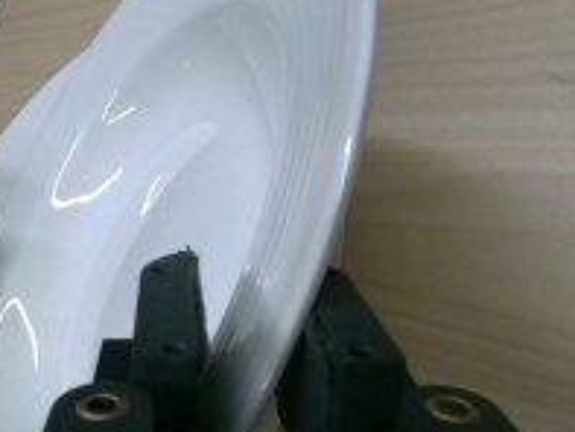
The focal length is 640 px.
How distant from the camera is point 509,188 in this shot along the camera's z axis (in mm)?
184

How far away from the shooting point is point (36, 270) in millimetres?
232

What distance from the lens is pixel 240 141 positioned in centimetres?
18.2

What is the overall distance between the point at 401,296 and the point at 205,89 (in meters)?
0.086

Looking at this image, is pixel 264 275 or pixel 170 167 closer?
pixel 264 275

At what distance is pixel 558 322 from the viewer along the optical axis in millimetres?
161

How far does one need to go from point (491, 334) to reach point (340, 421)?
0.107 metres

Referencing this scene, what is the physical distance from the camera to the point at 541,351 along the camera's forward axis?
160mm

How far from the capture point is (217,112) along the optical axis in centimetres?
19.4

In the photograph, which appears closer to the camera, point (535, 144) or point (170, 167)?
point (535, 144)

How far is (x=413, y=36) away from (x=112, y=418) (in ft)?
0.633

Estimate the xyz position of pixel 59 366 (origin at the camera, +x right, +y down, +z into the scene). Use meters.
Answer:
(-0.079, 0.052, 0.210)

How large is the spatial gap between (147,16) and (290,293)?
0.164m

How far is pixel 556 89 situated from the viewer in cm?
19.0

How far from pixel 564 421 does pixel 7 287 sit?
0.192m

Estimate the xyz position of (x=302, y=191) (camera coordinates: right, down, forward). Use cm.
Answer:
(0.2, -0.3, 9.2)

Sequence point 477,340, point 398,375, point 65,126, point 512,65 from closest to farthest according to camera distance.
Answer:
1. point 398,375
2. point 477,340
3. point 512,65
4. point 65,126

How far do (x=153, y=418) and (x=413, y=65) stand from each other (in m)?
0.181

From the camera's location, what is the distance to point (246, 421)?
0.258ft

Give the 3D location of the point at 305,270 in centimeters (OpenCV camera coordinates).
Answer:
(0.2, 0.7, 8.3)

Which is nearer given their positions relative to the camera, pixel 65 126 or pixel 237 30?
pixel 237 30

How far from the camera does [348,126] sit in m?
0.089

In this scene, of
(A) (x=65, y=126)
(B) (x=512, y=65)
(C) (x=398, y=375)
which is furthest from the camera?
(A) (x=65, y=126)
